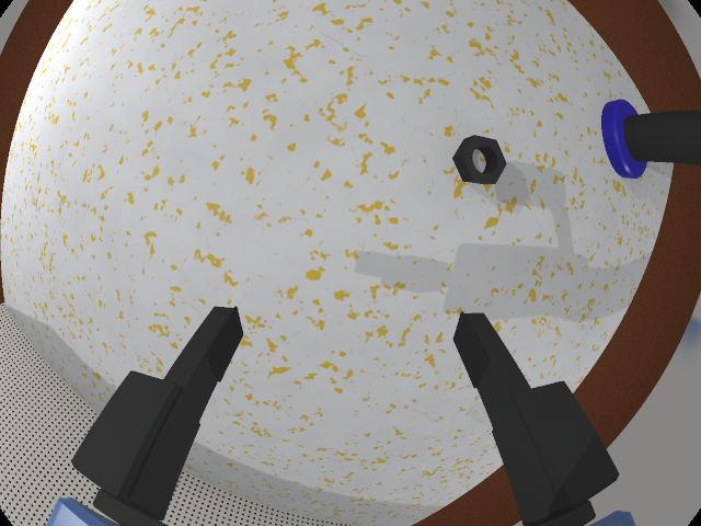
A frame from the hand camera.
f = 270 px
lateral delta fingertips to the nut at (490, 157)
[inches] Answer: right 4.0 inches
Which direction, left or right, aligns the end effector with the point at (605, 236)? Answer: right
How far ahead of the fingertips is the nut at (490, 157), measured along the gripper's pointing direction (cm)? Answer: ~9.9 centimeters
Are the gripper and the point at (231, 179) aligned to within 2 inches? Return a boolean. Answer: false
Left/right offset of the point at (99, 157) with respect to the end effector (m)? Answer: left 0.232 meters
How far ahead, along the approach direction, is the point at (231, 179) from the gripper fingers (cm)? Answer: ~9.4 centimeters
